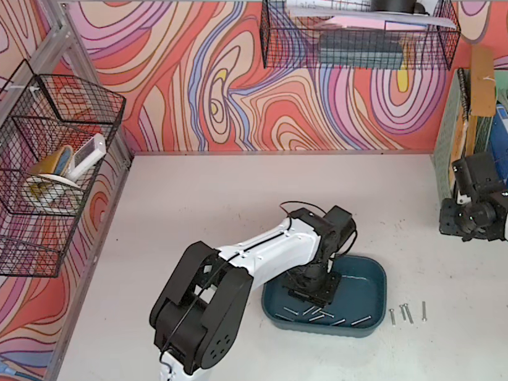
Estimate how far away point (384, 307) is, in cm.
87.9
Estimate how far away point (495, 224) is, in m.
0.66
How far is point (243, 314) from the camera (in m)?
0.55
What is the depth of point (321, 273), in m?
0.80
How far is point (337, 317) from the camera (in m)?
0.93
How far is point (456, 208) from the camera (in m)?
0.83
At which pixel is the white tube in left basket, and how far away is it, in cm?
(87, 155), 75.9 cm
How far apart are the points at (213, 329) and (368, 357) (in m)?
0.46
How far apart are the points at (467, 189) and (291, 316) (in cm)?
44.2
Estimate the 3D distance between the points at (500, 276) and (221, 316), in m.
0.70
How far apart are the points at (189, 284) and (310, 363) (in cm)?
42.7
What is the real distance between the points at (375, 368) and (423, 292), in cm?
19.4
